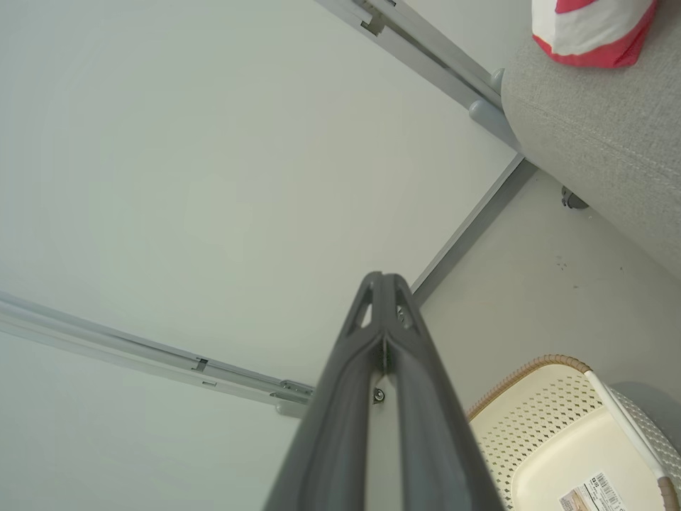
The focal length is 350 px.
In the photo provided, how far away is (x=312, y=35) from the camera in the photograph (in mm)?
633

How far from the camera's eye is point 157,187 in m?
0.788

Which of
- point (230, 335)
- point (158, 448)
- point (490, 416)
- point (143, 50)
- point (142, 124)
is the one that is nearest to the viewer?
point (490, 416)

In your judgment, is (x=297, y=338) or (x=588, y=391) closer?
(x=588, y=391)

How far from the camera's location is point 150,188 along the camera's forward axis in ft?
2.593

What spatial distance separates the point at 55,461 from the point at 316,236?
2.353 feet

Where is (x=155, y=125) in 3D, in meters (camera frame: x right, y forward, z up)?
(-0.369, 0.721, 0.259)

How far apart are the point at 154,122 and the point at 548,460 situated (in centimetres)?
91.9

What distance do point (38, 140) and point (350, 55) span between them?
65.6 centimetres

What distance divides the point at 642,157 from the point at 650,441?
0.272m

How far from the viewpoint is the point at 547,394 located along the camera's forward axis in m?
0.433

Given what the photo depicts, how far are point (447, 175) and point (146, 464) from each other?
0.909 m

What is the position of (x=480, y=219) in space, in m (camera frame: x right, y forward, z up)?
(0.373, 0.897, 0.095)

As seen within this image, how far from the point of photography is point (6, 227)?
2.762ft

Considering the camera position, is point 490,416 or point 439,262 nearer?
point 490,416

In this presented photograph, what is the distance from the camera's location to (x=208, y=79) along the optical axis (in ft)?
2.214

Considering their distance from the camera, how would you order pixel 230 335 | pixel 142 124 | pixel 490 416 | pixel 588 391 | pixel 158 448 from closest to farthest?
1. pixel 588 391
2. pixel 490 416
3. pixel 142 124
4. pixel 158 448
5. pixel 230 335

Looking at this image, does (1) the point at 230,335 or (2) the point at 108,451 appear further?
(1) the point at 230,335

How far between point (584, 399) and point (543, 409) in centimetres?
5.3

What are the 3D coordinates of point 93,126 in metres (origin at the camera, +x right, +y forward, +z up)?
(-0.494, 0.723, 0.258)

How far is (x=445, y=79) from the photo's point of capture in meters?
0.661

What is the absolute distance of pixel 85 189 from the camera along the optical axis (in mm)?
794

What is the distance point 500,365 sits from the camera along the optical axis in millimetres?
657
